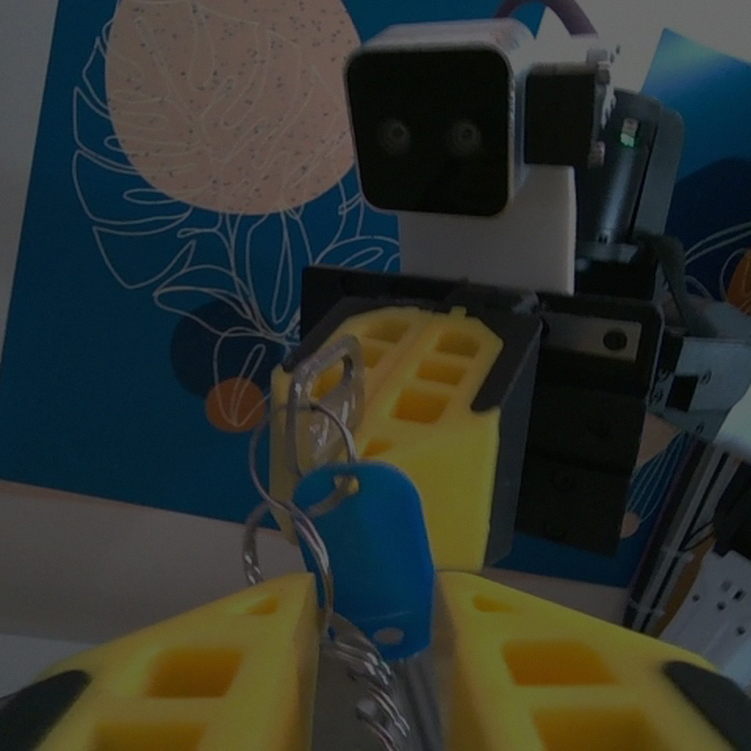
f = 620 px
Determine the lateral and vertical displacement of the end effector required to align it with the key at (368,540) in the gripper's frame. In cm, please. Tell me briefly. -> Correction is 0.1 cm to the left and 0.4 cm up.
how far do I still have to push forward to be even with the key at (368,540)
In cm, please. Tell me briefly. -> I'd say 1.0 cm.
